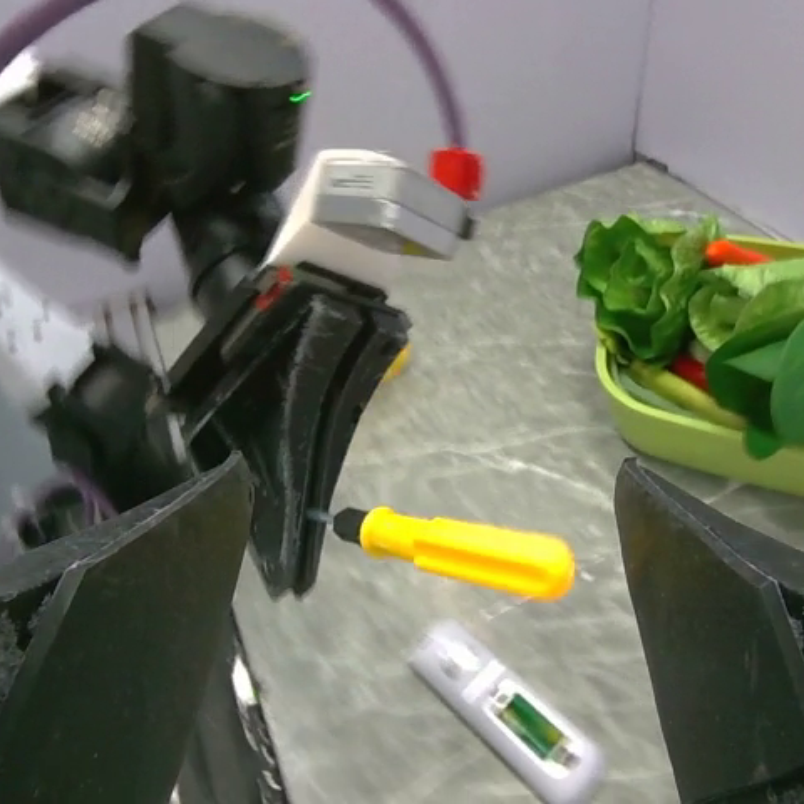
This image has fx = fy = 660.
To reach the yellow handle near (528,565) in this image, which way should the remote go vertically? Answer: Up
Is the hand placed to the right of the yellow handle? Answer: No
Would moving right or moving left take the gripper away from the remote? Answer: Left
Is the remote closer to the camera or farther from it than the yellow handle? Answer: Farther
